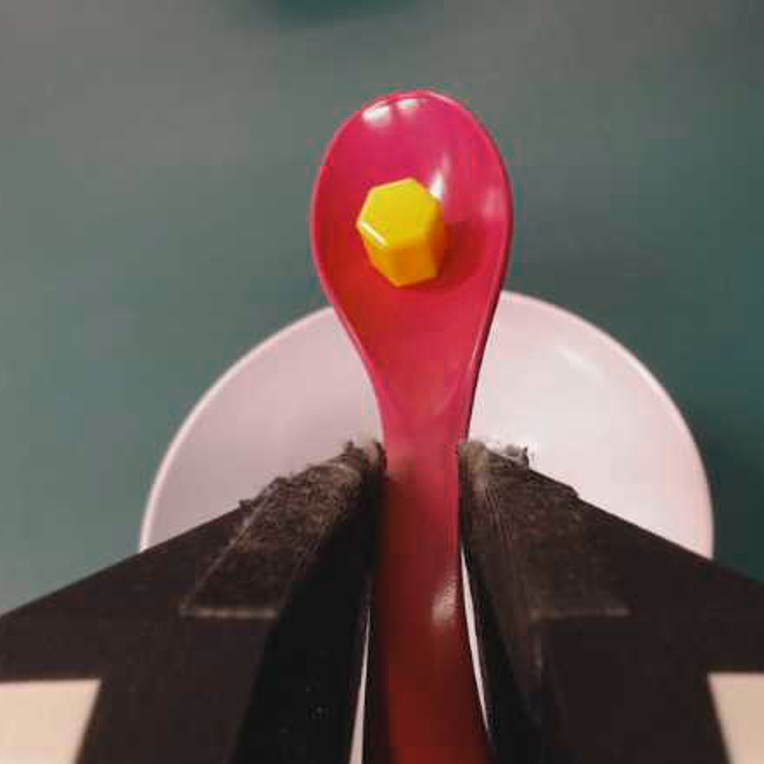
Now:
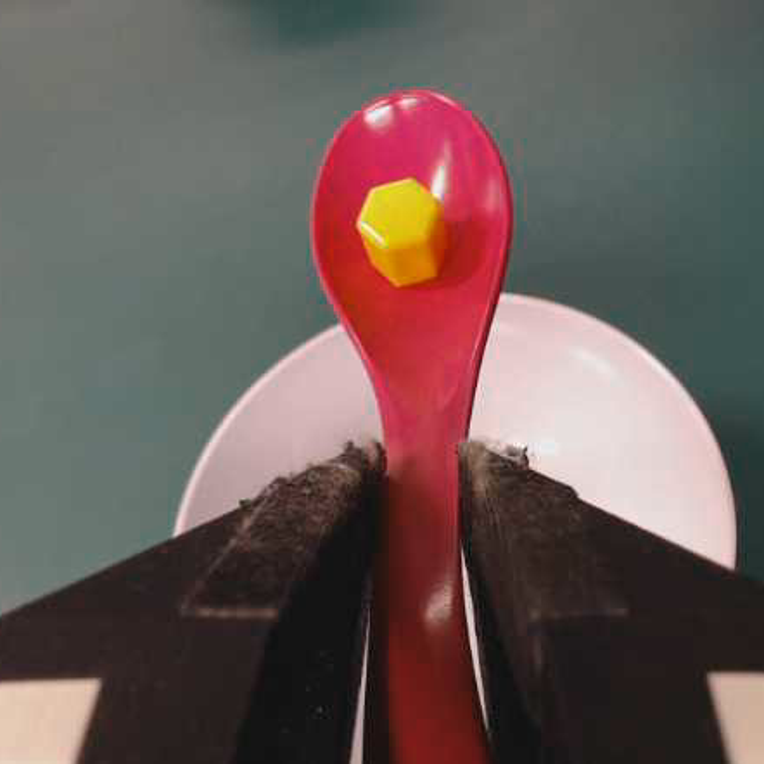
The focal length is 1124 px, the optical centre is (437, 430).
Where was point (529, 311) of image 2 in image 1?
[516, 309]
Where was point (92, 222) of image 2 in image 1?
[77, 195]
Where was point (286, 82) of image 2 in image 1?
[280, 65]
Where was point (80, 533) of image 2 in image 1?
[50, 510]
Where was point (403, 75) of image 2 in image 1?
[400, 65]
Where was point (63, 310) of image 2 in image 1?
[43, 283]
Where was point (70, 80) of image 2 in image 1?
[61, 51]
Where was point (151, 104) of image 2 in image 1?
[142, 80]
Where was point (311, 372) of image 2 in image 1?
[295, 359]
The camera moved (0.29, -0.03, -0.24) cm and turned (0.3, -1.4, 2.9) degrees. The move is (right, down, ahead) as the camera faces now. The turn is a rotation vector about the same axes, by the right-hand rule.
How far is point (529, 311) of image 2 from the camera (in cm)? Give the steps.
Match in image 1: (516, 309)
Lens distortion: small
With the camera's turn undone = (516, 309) rotated by (-0.3, 1.4, -2.9) degrees = (538, 310)
Parallax in x = 538 − 529 = 9 px, too small to triangulate
Depth by eye ≈ 33.6 cm
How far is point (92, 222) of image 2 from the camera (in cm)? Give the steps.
Match in image 1: (77, 195)
Lens distortion: small
With the camera's turn undone = (77, 195) rotated by (-0.3, 1.4, -2.9) degrees = (96, 221)
Parallax in x = 96 − 92 = 4 px, too small to triangulate
Depth by eye ≈ 48.3 cm
